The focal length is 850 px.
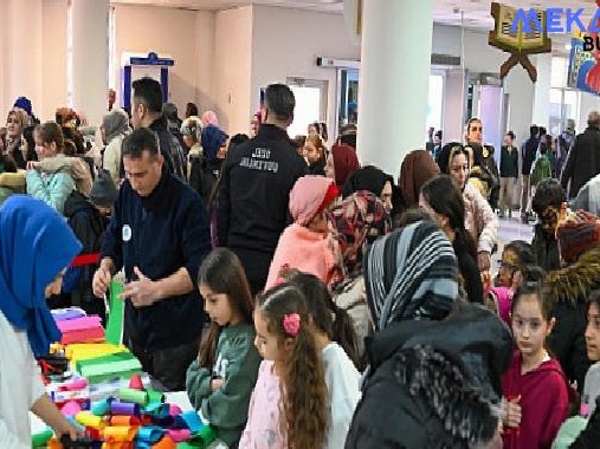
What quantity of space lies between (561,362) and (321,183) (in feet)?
4.05

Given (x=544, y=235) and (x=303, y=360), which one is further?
(x=544, y=235)

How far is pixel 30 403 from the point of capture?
246cm

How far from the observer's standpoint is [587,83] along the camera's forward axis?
10.2 m

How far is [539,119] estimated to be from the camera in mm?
19997

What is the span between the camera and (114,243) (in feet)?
13.2

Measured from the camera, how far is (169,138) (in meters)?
5.14

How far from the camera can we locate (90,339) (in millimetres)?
3866

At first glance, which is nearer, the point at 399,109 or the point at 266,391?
the point at 266,391

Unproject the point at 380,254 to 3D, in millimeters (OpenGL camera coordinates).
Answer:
(205, -77, -2143)

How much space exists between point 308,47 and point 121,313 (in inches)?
508

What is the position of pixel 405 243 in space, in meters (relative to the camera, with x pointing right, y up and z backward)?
(0.26, -0.05, -2.10)

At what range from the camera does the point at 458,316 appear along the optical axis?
5.97 feet

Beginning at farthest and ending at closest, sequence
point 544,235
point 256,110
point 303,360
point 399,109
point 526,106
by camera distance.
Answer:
point 526,106 → point 256,110 → point 399,109 → point 544,235 → point 303,360

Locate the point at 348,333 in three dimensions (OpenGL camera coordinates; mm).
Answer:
(162, -366, -2821)

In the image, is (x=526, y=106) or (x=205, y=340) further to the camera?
(x=526, y=106)

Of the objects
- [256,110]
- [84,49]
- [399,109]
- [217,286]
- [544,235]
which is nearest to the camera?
[217,286]

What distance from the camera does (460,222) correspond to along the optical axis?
3501 millimetres

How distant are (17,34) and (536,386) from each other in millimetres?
14210

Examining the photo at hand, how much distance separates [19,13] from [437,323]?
14846mm

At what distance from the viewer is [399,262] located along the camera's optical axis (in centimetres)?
208

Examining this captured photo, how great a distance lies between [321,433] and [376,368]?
76 cm

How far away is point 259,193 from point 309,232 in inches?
31.8
